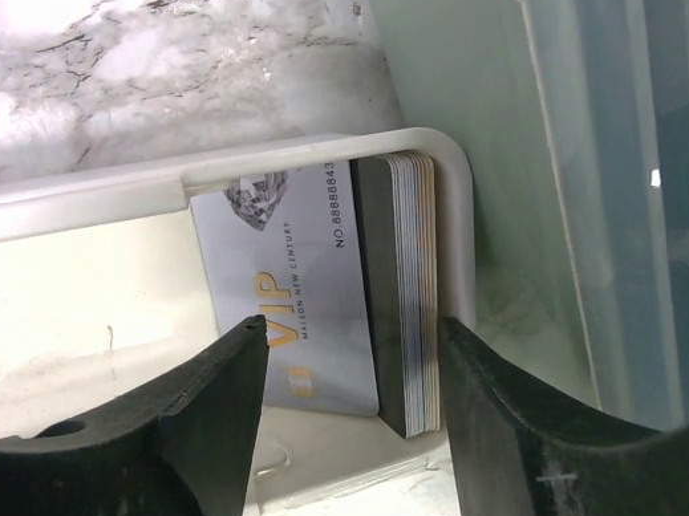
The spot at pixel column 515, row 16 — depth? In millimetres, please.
The spot at pixel column 515, row 16 sits about 73 mm away.
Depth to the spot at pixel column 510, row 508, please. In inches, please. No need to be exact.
Its depth is about 3 in.
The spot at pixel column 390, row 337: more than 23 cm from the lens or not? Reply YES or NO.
NO
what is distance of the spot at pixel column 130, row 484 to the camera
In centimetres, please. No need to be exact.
The spot at pixel column 130, row 484 sits about 7 cm away.
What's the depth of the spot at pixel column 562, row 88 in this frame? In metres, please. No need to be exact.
Maybe 0.07 m.
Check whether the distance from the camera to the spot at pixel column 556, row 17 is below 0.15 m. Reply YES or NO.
YES
